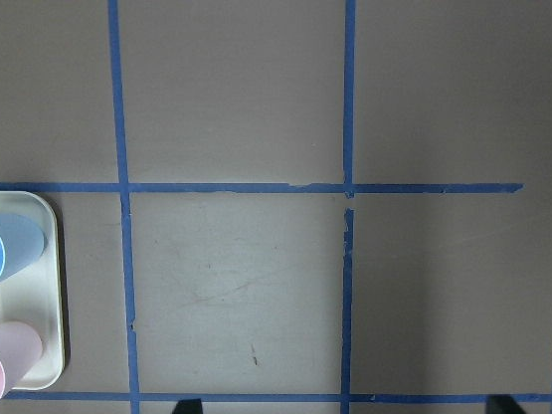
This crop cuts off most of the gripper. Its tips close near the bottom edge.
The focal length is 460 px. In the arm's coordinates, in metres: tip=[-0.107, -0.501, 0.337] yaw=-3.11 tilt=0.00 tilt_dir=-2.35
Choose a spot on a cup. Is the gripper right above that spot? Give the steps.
Cup: at (12, 343)
Going straight down, the gripper lands at: (318, 258)
Gap right in the image ≈ -0.311 m
Gap up in the image ≈ -0.074 m
Image right, in the arm's axes = (cos(yaw), sin(yaw)) = (cos(-3.11), sin(-3.11)) = (-1.000, -0.032)
Image up, in the arm's axes = (-sin(yaw), cos(yaw)) = (0.032, -1.000)
Move = gap right × image right + gap up × image up = -0.311 × (-1.000, -0.032) + (-0.074) × (0.032, -1.000) = (0.309, 0.084) m
Target = tip + move = (-0.107, -0.501) + (0.309, 0.084) = (0.202, -0.417) m
Distance to move = √(0.309² + 0.084²) = 0.320 m
Lined up (within 0.02 m)? 0.320 ≥ 0.02, so no
